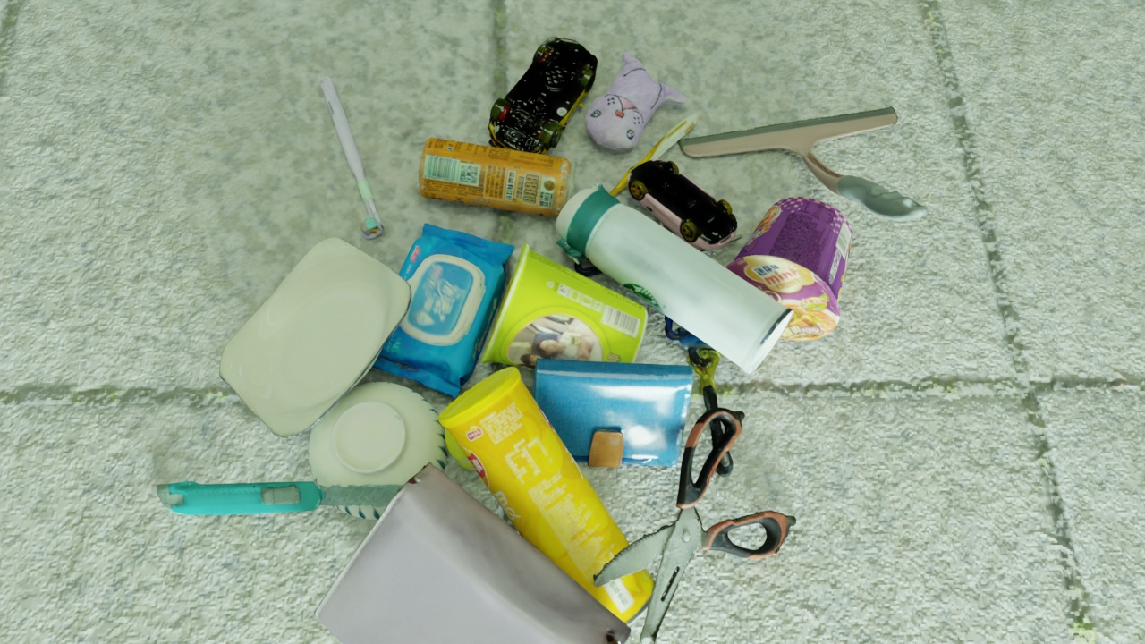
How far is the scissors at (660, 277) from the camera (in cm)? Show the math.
Opposite edges: (594, 226), (759, 335)
Physical span across the line of sight ≈ 19.1 cm
Span in the image = √((759 - 594)² + (335 - 226)²) = 198 px
Focal length ≈ 820 px
Distance from the camera = focal length × physical span / span in the image = 820 × 19.1 / 198 = 79.1 cm
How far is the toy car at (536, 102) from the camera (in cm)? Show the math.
Opposite edges: (575, 40), (510, 149)
Physical span across the line of sight ≈ 12.9 cm
Span in the image = √((575 - 510)² + (149 - 40)²) = 127 px
Distance from the camera = focal length × physical span / span in the image = 820 × 12.9 / 127 = 83.3 cm
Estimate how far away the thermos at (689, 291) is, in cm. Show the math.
Opposite edges: (564, 205), (775, 345)
Physical span across the line of sight ≈ 22.7 cm
Span in the image = √((775 - 564)² + (345 - 205)²) = 253 px
Distance from the camera = focal length × physical span / span in the image = 820 × 22.7 / 253 = 73.6 cm
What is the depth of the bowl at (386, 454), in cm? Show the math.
Opposite edges: (324, 501), (437, 415)
Physical span across the line of sight ≈ 11.9 cm
Span in the image = √((437 - 324)² + (501 - 415)²) = 142 px
Distance from the camera = focal length × physical span / span in the image = 820 × 11.9 / 142 = 68.7 cm
